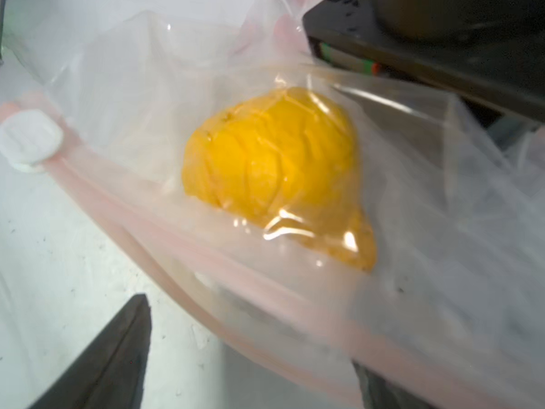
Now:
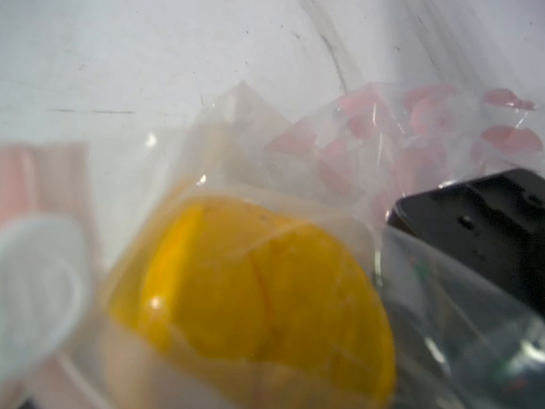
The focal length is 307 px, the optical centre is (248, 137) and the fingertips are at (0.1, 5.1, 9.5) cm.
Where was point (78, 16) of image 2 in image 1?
[97, 18]
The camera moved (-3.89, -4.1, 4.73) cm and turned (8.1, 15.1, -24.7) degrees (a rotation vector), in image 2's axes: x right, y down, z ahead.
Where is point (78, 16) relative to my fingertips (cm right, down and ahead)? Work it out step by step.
In image 1: (97, 18)
Lens distortion: small
With the camera's turn undone = (97, 18) rotated by (-8.1, -15.1, 24.7) degrees = (62, -23)
Parallax in y = -23 - 16 = -39 px
Pixels from centre = -23 - 137 = -160 px
Depth = (focal length * move down - pixels from centre * move ahead) / parallax = (307 * (-4.1) - (-160) * 4.73) / (-39) = (-1258.7 - (-756.8)) / (-39) = -501.9 / (-39) = 12.9 cm
Right of the camera ~ -7.1 cm
Down from the camera ~ -4.8 cm
From the fingertips = (right, down, depth) - fingertips = (-7.1, -4.8, 12.9) - (0.1, 5.1, 9.5) = (-7.2, -9.9, 3.4) cm
Is that point where the fingertips would close? no
